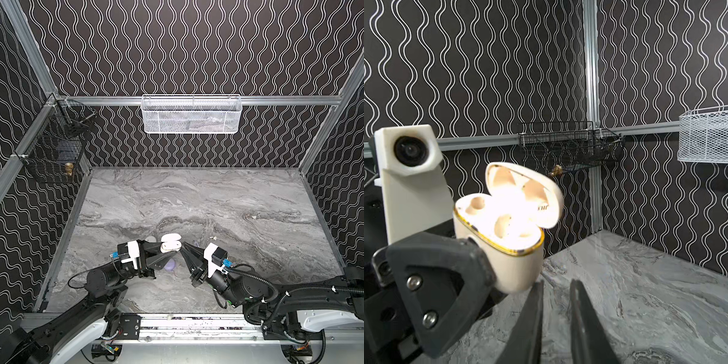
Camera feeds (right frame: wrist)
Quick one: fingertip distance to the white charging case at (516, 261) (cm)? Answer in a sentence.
Measured at the fingertips, my distance to the white charging case at (516, 261) is 2.7 cm.

